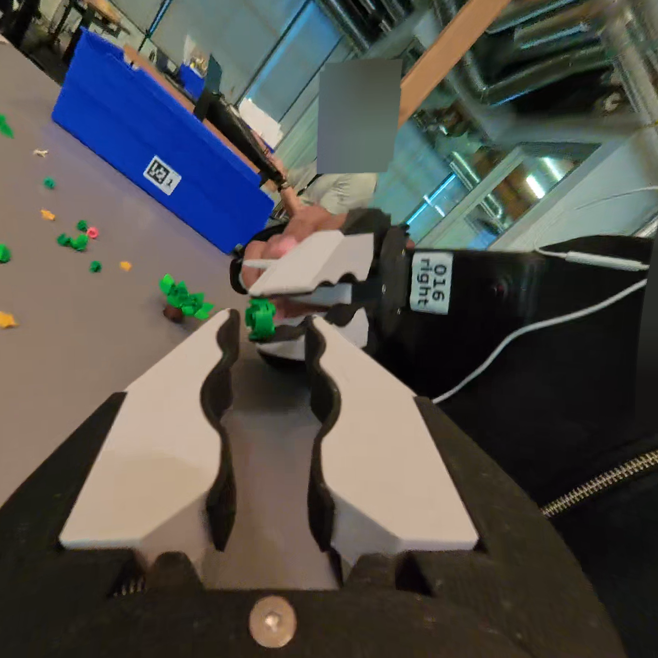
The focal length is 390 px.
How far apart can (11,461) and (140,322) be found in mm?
149

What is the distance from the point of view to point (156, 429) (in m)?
0.08

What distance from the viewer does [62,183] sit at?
0.34 m

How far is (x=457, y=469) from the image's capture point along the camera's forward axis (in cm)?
7.8

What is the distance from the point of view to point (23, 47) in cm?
306.2

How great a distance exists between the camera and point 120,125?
0.46 metres

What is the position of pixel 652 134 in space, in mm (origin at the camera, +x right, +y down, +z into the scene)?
(1975, -1184, 2847)

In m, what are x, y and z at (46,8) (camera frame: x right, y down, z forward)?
(-3.234, -3.588, 4.291)

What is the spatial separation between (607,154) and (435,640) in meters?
3.64

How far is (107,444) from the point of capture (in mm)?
73

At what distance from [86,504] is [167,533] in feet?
0.05

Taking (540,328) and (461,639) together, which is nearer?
(461,639)

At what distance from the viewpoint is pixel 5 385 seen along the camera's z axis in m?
0.15

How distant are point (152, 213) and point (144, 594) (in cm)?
49.1

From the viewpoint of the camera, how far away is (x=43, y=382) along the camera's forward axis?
0.17 m

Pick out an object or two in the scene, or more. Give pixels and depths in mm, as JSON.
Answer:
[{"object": "blue box", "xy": [161, 157], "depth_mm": 488}]
